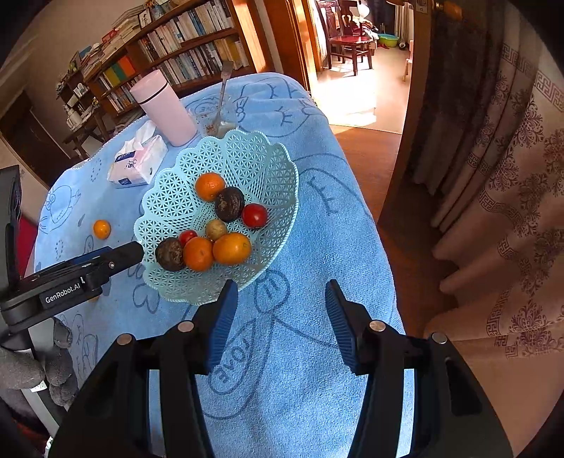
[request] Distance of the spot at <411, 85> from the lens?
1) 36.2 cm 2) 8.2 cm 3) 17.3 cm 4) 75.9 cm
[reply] 1)
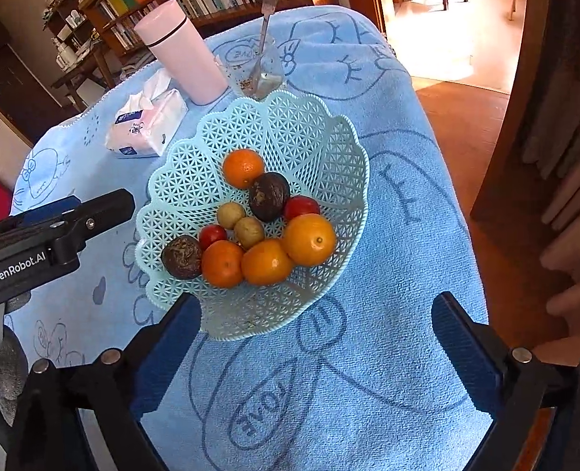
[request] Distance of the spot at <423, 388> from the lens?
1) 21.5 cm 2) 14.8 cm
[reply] 2)
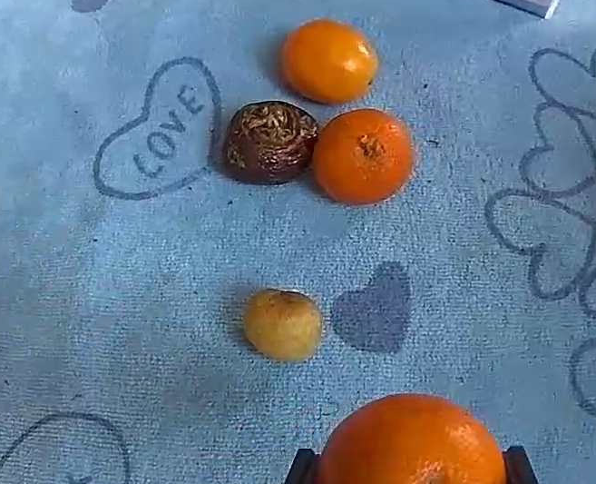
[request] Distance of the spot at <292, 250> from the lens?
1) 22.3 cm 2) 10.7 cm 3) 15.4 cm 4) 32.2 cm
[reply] 1)
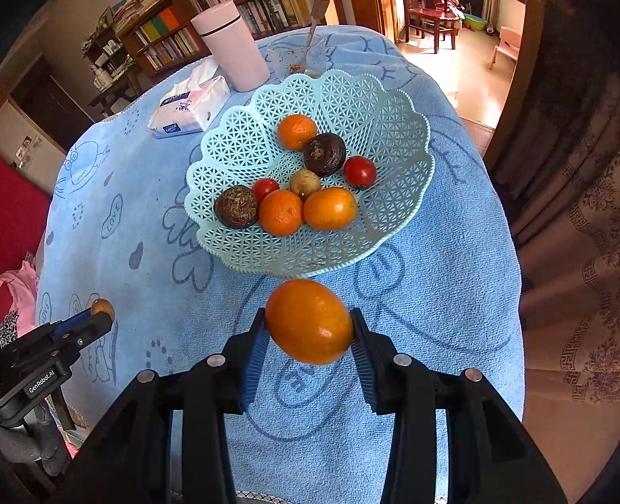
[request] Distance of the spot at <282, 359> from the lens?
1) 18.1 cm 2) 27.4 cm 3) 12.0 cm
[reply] 1)
